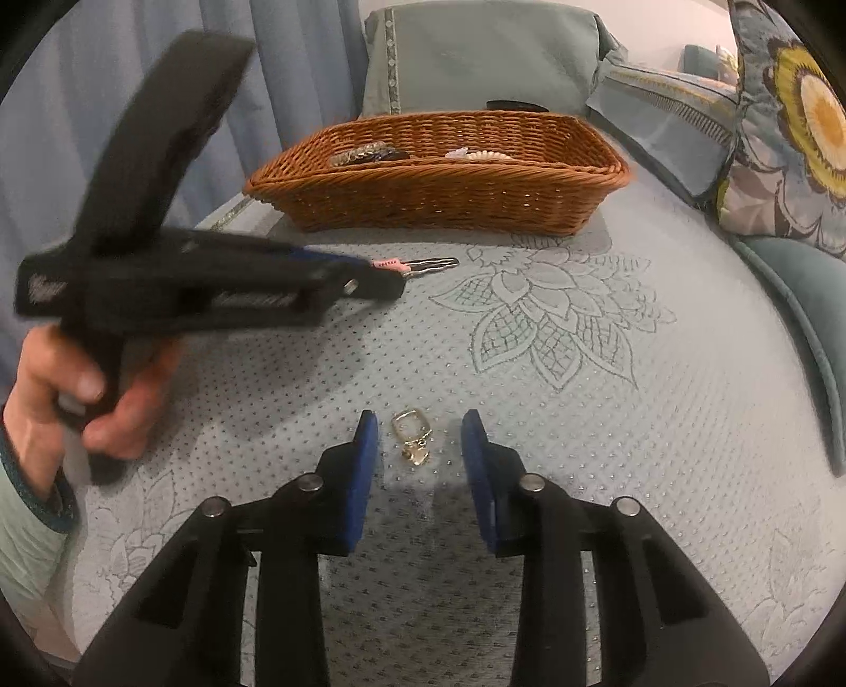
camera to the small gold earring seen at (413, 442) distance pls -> 12.6 centimetres
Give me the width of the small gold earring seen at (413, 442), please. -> 1.4 centimetres
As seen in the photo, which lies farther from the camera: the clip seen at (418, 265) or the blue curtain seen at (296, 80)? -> the blue curtain
